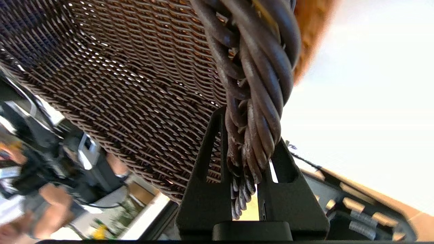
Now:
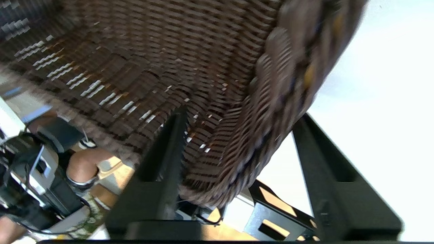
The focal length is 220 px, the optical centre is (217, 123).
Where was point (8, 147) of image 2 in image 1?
[62, 127]
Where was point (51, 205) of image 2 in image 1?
[95, 181]
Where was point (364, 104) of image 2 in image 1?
[390, 51]
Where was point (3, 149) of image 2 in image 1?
[59, 129]
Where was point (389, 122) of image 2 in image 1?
[418, 67]
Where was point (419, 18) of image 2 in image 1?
out of view
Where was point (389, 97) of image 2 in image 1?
[417, 40]
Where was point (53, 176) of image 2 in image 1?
[97, 153]
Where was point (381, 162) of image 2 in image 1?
[413, 113]
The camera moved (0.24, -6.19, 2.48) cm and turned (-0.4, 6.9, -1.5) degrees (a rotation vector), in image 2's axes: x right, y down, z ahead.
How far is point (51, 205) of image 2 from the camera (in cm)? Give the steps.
Same point in image 1: (95, 181)
Lens distortion: small
Without the rotation = (95, 181) rotated by (0.4, -6.9, 1.5) degrees = (56, 180)
Shift in y = 180 - 205 = -25 px
Pixels from centre = 180 - 123 = 57 px
Depth = (focal length * move down - pixels from centre * move ahead) / shift = (220 * (-6.19) - 57 * 2.48) / (-25) = (-1361.8 - 141.36) / (-25) = -1503.16 / (-25) = 60.1 cm
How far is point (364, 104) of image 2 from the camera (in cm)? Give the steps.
Same point in image 1: (390, 51)
Lens distortion: small
Without the rotation = (390, 51) rotated by (0.4, -6.9, 1.5) degrees = (353, 59)
Shift in y = 59 - 104 = -45 px
Pixels from centre = 59 - 123 = -64 px
Depth = (focal length * move down - pixels from centre * move ahead) / shift = (220 * (-6.19) - (-64) * 2.48) / (-45) = (-1361.8 - (-158.72)) / (-45) = -1203.08 / (-45) = 26.7 cm
